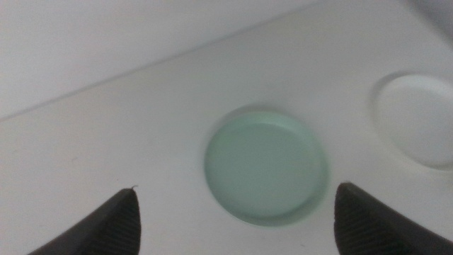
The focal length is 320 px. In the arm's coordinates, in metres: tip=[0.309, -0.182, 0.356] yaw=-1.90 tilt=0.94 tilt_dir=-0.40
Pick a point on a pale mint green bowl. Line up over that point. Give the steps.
Pale mint green bowl: pixel (266, 171)
Spot straight below the gripper: below the image
Gap right in the image: about 0.080 m
Gap up in the image: about 0.164 m
Image right, in the arm's axes = (cos(yaw), sin(yaw)) = (cos(-1.90), sin(-1.90)) = (-0.323, -0.946)
Image up, in the arm's axes = (-sin(yaw), cos(yaw)) = (0.946, -0.323)
Move = gap right * image right + gap up * image up = 0.080 * (-0.323, -0.946) + 0.164 * (0.946, -0.323) = (0.129, -0.129) m
Target = tip + move = (0.309, -0.182) + (0.129, -0.129) = (0.438, -0.311) m
Distance to move = sqrt(0.129^2 + (-0.129)^2) = 0.182 m
Already lined up (within 0.02 m)? 0.182 >= 0.02, so no
